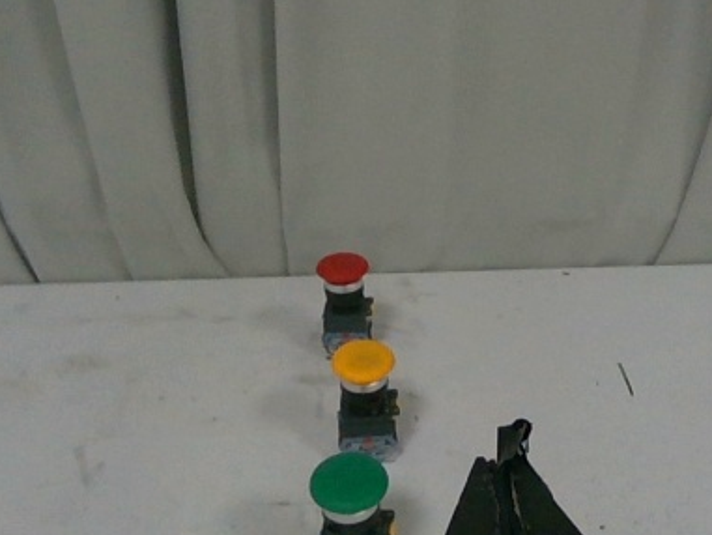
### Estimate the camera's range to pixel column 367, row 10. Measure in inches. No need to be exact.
Somewhere near 21 inches.

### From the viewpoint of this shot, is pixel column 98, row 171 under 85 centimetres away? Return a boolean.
true

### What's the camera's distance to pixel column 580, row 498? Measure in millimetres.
Approximately 438 millimetres.

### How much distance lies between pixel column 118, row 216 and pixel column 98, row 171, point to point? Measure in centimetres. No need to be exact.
I get 4 centimetres.

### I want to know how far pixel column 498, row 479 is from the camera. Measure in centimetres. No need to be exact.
Maybe 9 centimetres.

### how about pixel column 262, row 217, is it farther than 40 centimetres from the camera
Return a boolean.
true

